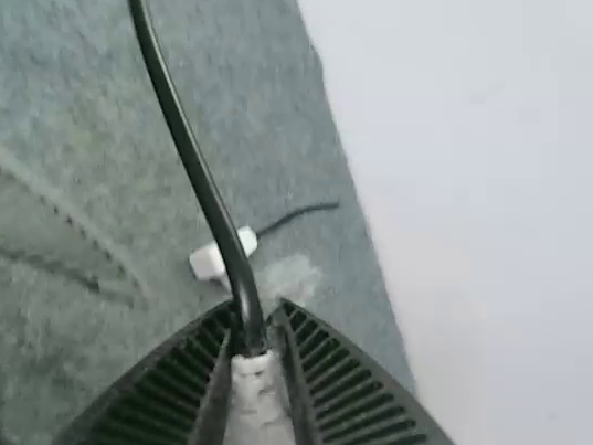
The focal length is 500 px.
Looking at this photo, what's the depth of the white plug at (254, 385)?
Around 11.2 cm.

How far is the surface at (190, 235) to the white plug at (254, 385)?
Around 28.4 cm.

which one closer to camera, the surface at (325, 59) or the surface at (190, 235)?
The surface at (190, 235).

